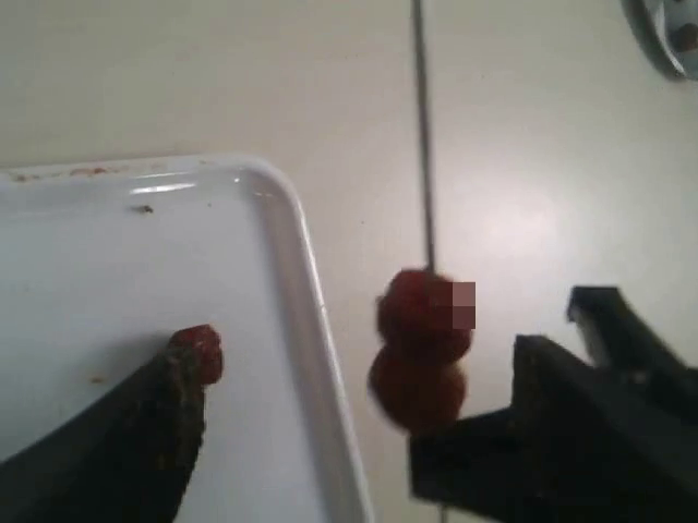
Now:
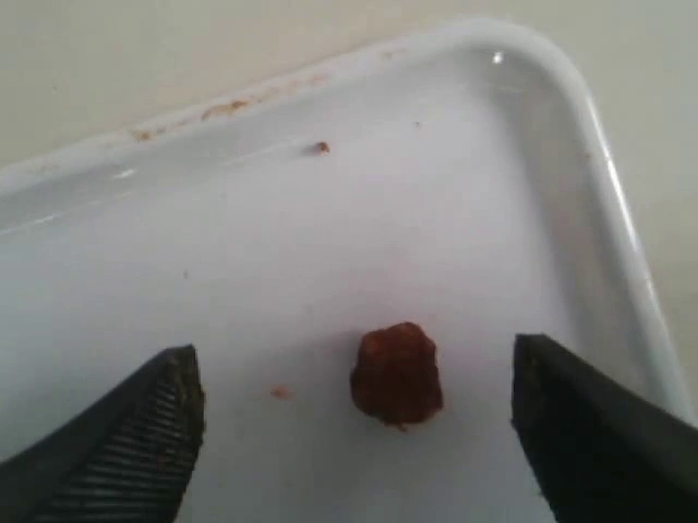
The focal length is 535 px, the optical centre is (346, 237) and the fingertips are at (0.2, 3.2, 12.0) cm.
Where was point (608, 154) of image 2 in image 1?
[308, 241]
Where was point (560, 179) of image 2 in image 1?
[284, 249]
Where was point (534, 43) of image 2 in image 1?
[278, 175]
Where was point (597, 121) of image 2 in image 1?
[304, 223]
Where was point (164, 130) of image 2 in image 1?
[37, 177]
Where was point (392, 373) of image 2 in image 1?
[200, 352]
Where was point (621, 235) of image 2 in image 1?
[312, 280]
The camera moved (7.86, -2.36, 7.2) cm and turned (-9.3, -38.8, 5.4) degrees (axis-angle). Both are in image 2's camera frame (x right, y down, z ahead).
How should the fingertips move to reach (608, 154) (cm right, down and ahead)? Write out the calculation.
Same point in image 1: (308, 241)
Lens distortion: small
With the camera's turn undone = (308, 241) rotated by (9.3, 38.8, -5.4) degrees = (715, 125)
Shift in x = 715 - 608 = 107 px
Pixels from centre = 715 - 346 = 369 px
Depth = (focal length * move right - pixels from centre * move ahead) / shift = (535 * 7.86 - 369 * 7.2) / 107 = (4205.1 - 2656.8) / 107 = 1548.3 / 107 = 14.5 cm
Right of the camera = (x - centre x) * depth / focal length = (608 - 346) * 14.5 / 535 = 7.1 cm
Down from the camera = (y - centre y) * depth / focal length = (154 - 237) * 14.5 / 535 = -2.2 cm
From the fingertips = (right, down, depth) - fingertips = (7.1, -2.2, 14.5) - (0.2, 3.2, 12.0) = (6.9, -5.4, 2.5) cm
Between the fingers? no
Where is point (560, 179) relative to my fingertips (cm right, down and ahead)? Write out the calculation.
Same point in image 1: (284, 249)
Lens distortion: small
With the camera's turn undone = (284, 249) rotated by (9.3, 38.8, -5.4) degrees = (682, 139)
Shift in x = 682 - 560 = 122 px
Pixels from centre = 682 - 346 = 336 px
Depth = (focal length * move right - pixels from centre * move ahead) / shift = (535 * 7.86 - 336 * 7.2) / 122 = (4205.1 - 2419.2) / 122 = 1785.9 / 122 = 14.6 cm
Right of the camera = (x - centre x) * depth / focal length = (560 - 346) * 14.6 / 535 = 5.8 cm
Down from the camera = (y - centre y) * depth / focal length = (179 - 237) * 14.6 / 535 = -1.6 cm
From the fingertips = (right, down, depth) - fingertips = (5.8, -1.6, 14.6) - (0.2, 3.2, 12.0) = (5.6, -4.8, 2.6) cm
Between the fingers? no
